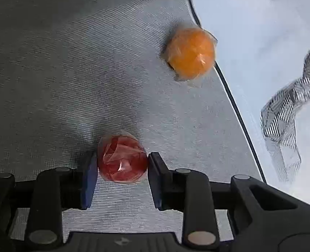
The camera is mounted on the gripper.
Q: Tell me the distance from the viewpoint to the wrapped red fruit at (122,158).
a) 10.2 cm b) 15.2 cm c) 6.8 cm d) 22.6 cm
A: b
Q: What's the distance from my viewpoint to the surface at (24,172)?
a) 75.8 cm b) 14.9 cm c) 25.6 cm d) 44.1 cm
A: b
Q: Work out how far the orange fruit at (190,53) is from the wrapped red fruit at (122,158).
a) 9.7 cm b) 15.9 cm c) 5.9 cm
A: a
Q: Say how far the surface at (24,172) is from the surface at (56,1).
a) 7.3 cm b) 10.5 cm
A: b
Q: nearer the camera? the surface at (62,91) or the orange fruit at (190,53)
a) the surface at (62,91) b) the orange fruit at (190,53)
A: a
